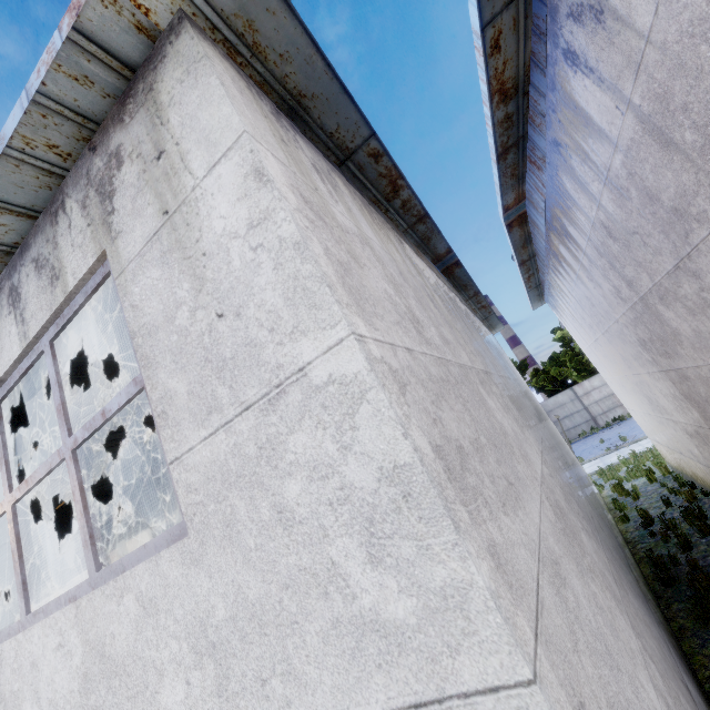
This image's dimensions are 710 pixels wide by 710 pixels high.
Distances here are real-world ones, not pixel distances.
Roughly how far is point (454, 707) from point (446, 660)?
148mm

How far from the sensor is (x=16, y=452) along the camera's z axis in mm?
6926

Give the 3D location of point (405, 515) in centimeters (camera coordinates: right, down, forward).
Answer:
(20, 63, 139)

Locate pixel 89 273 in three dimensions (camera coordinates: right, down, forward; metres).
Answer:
(-2.04, -0.63, 2.73)

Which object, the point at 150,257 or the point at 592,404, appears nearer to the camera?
the point at 150,257

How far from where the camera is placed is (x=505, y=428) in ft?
11.9

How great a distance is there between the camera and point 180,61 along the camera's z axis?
235 cm

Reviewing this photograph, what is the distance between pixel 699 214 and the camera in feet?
11.5

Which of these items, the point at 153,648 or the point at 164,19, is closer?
the point at 153,648

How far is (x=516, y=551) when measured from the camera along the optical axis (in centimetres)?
173

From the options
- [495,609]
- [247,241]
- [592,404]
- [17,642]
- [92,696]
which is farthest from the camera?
[592,404]

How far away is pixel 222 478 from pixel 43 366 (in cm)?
492

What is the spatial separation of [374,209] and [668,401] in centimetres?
841

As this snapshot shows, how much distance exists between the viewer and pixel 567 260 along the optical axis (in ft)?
28.4

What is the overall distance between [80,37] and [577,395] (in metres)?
33.9

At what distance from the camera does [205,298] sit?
204 cm

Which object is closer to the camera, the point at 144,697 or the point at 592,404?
the point at 144,697

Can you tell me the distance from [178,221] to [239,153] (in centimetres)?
58

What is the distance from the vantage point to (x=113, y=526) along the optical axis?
14.7 metres

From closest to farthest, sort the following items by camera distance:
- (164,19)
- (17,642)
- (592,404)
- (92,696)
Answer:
(92,696), (164,19), (17,642), (592,404)

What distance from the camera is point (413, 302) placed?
133 inches

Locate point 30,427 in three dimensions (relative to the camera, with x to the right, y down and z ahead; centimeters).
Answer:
(-523, 117, 573)

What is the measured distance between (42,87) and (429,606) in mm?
3809
